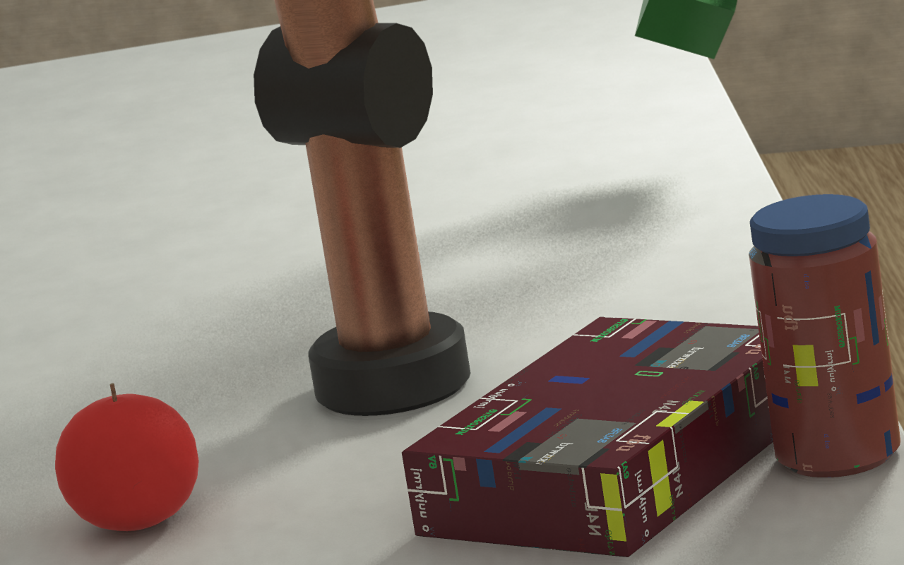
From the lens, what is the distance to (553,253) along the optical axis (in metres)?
2.389

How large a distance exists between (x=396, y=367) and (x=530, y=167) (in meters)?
0.504

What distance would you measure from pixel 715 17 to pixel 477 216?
0.727 ft

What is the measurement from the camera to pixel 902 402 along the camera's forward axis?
3847 millimetres

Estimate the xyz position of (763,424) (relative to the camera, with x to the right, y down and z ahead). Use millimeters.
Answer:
(174, 79, 1983)

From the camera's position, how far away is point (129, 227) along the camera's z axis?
2.605m

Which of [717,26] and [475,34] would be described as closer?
[717,26]

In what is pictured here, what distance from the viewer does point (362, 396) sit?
2130mm

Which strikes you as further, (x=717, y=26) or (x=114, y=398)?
(x=717, y=26)

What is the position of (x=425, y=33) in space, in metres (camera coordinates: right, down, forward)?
(-0.023, -0.213, 3.039)

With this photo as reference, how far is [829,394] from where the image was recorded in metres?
1.909

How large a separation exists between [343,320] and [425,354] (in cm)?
5.6

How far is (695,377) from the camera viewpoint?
6.449ft

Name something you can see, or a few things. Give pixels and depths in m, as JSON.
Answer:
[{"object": "jar", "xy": [823, 335], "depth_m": 1.899}]

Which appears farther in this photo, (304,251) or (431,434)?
(304,251)

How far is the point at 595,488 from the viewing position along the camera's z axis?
186.2 cm

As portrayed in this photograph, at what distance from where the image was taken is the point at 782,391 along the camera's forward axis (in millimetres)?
1922

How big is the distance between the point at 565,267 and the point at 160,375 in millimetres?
284
